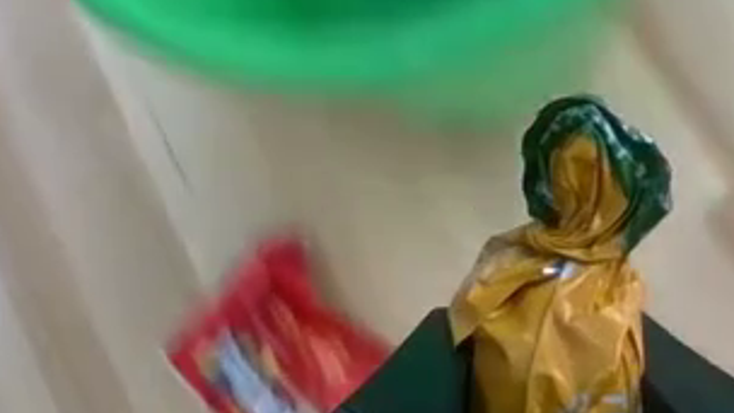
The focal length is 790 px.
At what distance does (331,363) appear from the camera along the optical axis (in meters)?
0.260

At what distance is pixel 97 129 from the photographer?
1.067 feet

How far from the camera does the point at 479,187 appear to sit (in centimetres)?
27.0

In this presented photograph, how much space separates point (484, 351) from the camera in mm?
83

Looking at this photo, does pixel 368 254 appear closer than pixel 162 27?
No

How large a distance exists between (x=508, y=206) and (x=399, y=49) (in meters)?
0.132

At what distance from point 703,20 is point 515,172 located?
0.082 m

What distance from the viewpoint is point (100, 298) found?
1.017 feet

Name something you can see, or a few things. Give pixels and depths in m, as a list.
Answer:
- gold-wrapped candy [551, 387]: 0.078 m

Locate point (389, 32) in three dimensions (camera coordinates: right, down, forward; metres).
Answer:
(0.005, -0.032, 0.145)

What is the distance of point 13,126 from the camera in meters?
0.339

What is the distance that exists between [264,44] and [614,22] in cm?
15.7

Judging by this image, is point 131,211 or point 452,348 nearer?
point 452,348

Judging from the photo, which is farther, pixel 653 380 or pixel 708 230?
pixel 708 230

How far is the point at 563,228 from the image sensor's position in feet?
0.287

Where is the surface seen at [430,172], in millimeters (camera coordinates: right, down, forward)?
(23, -12, 277)

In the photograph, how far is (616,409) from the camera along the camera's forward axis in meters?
0.079
